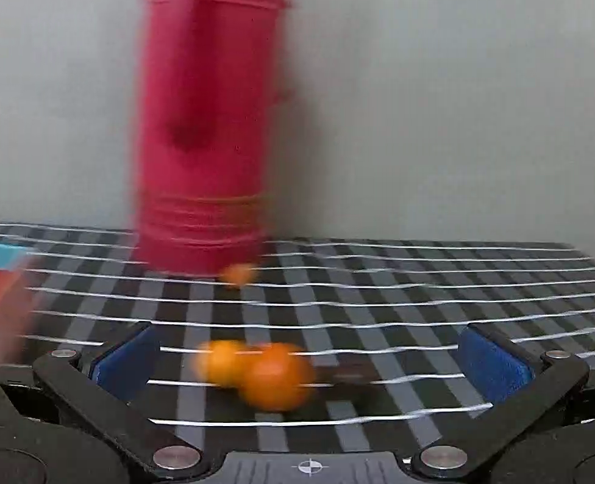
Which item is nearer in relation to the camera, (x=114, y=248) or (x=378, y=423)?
(x=378, y=423)

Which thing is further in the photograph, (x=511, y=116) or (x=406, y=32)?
(x=511, y=116)

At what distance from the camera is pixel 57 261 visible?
16.12 inches

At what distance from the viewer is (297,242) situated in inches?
21.12

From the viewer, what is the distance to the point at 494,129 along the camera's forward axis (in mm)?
583

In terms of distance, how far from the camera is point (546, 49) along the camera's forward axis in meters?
0.559

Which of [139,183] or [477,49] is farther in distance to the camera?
[477,49]

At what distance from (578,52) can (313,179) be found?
467 mm

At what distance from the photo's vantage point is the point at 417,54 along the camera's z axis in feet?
1.754

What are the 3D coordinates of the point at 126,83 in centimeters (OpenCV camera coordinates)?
(-20.2, -18.4, 48.8)

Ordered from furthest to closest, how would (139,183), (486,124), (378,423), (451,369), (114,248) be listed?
(486,124) → (114,248) → (139,183) → (451,369) → (378,423)

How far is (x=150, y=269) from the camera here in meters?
0.422

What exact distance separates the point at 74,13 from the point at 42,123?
0.140 meters

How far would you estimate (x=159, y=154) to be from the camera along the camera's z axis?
389 mm

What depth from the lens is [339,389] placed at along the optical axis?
0.922 feet

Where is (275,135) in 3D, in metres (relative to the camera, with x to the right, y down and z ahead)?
(-0.026, -0.127, 0.539)

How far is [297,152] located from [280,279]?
18.5cm

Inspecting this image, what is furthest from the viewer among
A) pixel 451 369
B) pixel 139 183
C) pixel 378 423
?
pixel 139 183

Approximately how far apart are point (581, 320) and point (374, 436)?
287 mm

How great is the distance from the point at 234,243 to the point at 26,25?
379 mm

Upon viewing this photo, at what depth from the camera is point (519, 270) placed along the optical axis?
1.705 ft

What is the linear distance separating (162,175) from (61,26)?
0.855 ft

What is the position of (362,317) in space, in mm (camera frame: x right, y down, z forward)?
(54, 64, 381)
